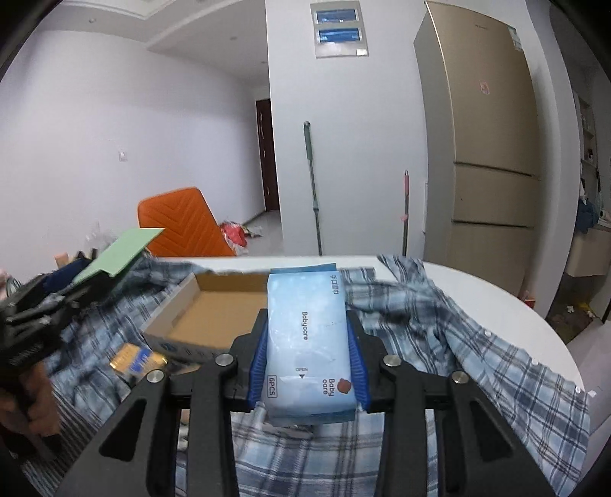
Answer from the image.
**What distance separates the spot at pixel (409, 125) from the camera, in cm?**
113.1

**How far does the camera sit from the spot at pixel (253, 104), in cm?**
355.2

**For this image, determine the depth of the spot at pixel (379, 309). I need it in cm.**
32.5

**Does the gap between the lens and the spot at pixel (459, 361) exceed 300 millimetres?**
No.

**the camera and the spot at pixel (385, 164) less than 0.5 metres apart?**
No.

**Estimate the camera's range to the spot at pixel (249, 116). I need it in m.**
3.476

